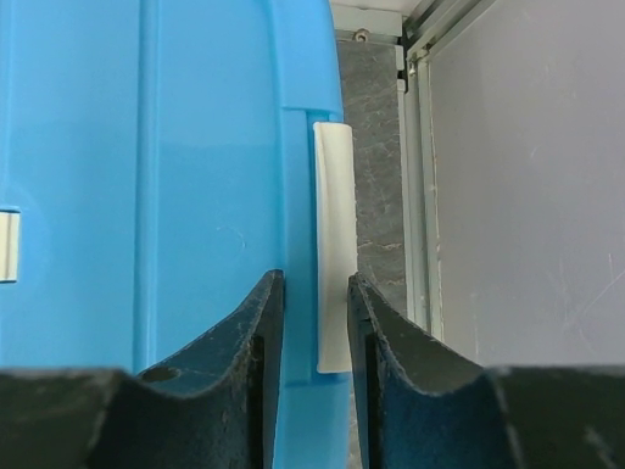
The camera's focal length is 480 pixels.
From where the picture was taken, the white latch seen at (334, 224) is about 15.2 centimeters away.
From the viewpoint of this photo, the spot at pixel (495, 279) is 34.3 centimeters away.
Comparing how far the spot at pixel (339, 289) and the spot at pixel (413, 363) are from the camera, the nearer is the spot at pixel (413, 363).
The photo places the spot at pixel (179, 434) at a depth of 4.8 centimeters.
